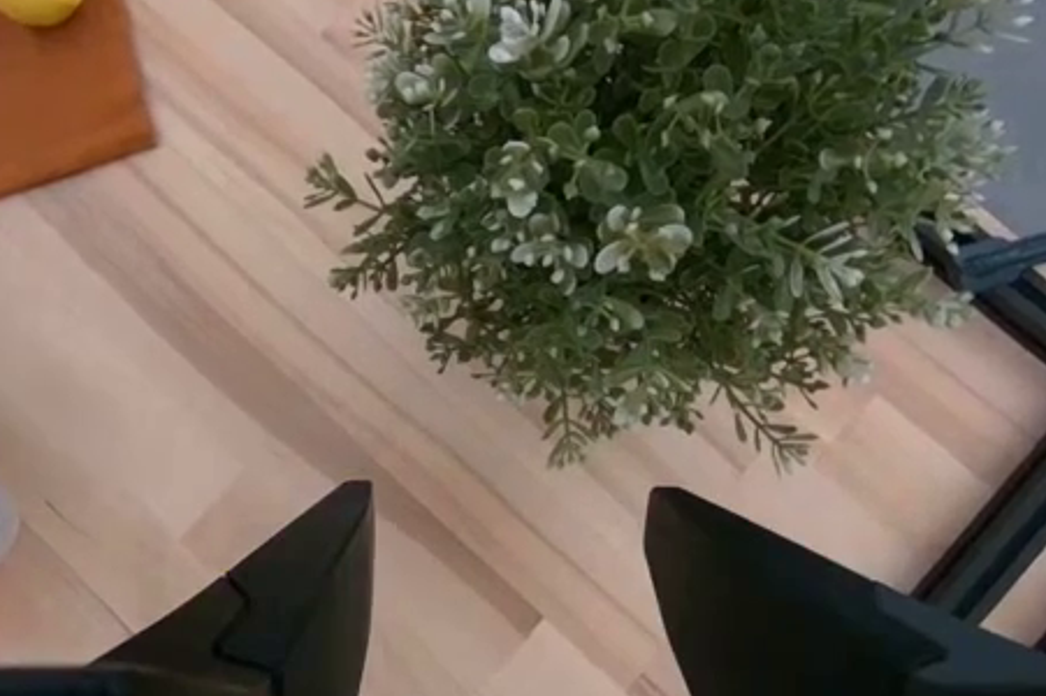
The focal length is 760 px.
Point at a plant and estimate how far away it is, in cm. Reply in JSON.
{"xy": [683, 138], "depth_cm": 16.9}
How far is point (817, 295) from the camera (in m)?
0.191
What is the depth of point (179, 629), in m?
0.065
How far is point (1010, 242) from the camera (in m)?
0.334
